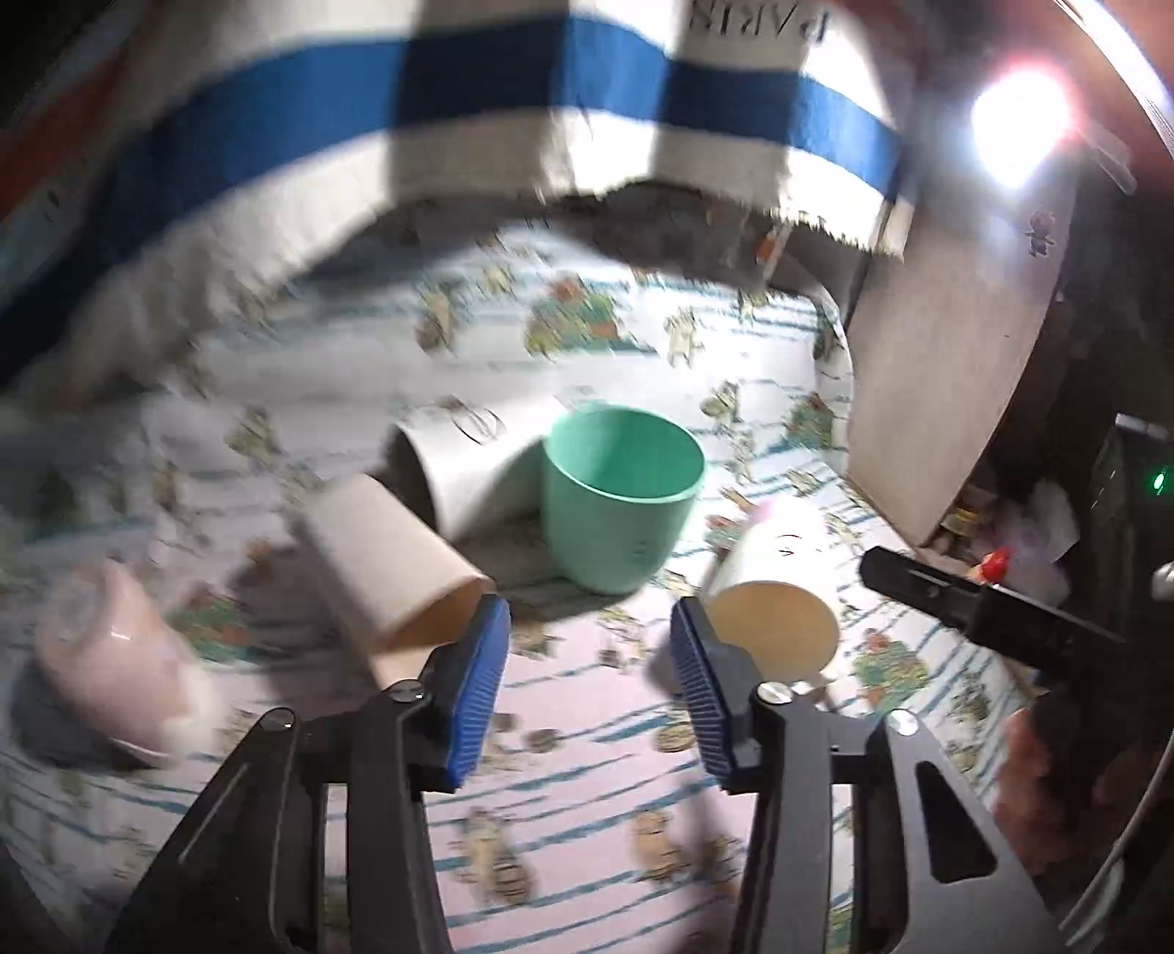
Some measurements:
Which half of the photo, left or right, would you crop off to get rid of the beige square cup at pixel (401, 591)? left
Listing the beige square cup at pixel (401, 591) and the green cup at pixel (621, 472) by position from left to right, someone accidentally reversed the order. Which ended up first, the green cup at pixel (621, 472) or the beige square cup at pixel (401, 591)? the green cup
